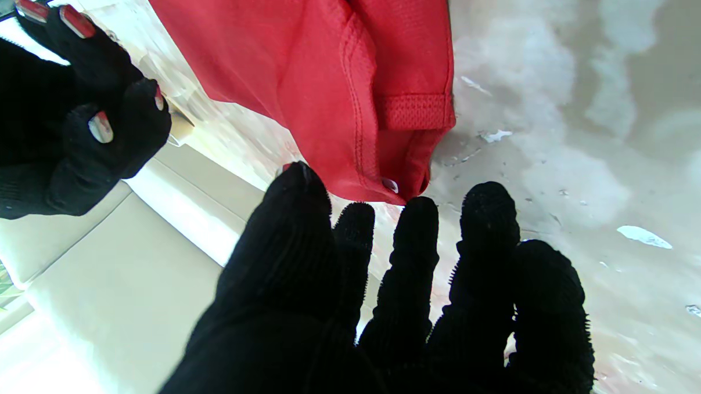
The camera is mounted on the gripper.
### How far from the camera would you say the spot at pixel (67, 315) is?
Its depth is about 49.9 cm.

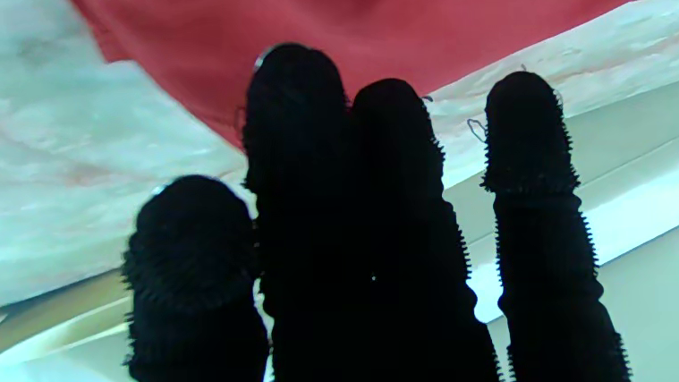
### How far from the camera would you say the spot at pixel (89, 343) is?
Its depth is about 52.5 cm.

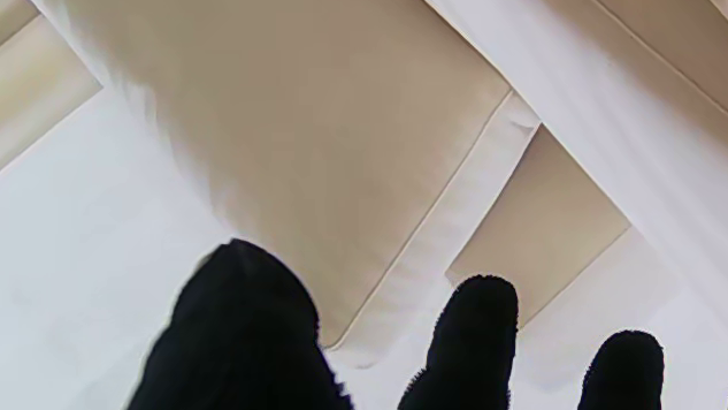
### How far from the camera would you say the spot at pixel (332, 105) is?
Its depth is about 48.2 cm.

